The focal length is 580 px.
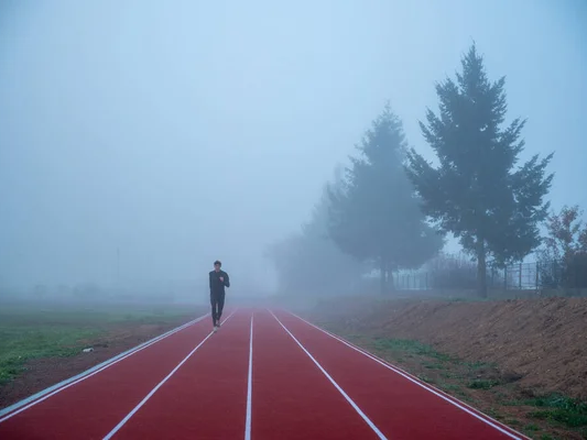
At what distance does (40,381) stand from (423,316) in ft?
56.7

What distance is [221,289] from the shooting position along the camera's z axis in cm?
2280

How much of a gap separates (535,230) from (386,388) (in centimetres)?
1905

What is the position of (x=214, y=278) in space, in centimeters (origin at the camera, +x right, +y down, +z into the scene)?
(-307, 228, 2259)

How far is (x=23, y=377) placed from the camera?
12.9 meters

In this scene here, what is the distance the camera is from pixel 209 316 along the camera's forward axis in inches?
1559

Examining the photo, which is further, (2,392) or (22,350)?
(22,350)

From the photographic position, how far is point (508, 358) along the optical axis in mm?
15391

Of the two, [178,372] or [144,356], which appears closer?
[178,372]

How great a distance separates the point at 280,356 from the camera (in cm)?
1689

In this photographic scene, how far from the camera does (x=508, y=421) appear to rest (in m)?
9.58

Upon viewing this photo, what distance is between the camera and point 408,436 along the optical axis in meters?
8.27

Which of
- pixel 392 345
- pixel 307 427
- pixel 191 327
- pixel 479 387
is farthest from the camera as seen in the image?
pixel 191 327

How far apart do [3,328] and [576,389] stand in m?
26.0

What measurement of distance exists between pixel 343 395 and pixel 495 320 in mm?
9597

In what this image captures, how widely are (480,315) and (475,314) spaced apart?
57cm

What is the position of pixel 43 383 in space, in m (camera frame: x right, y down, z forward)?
(-5.23, 3.42, 12.20)

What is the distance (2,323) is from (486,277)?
1015 inches

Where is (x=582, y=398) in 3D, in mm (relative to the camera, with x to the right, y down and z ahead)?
(5276, 3273, 10695)

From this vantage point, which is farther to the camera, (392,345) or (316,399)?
(392,345)

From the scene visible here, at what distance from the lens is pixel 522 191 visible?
2822 cm

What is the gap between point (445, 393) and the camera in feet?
39.2

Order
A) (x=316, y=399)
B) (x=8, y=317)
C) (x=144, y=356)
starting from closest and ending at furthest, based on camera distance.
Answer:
1. (x=316, y=399)
2. (x=144, y=356)
3. (x=8, y=317)
